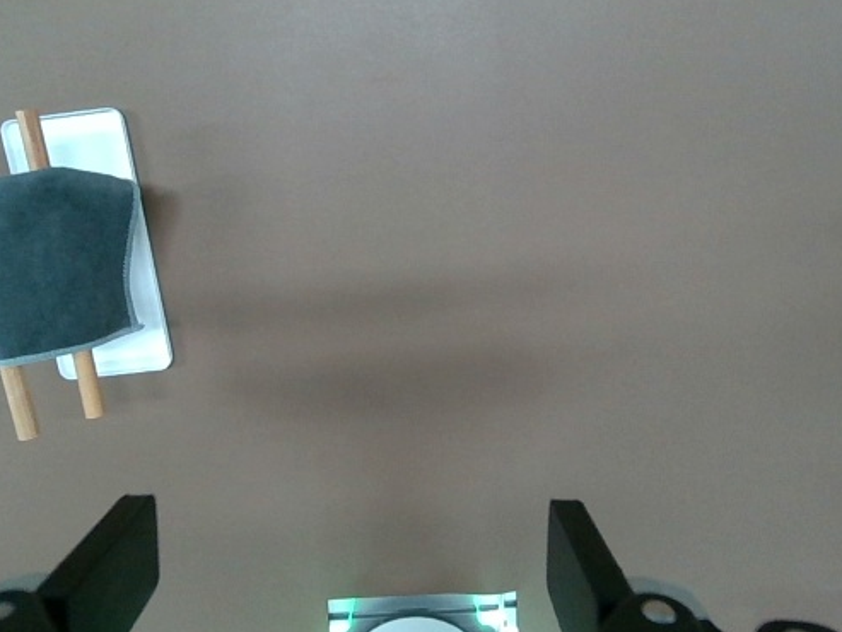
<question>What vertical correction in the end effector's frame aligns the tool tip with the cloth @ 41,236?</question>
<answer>up: 5.1 cm</answer>
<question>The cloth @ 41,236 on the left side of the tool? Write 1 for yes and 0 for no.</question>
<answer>1</answer>
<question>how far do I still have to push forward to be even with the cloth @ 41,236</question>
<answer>32.1 cm</answer>
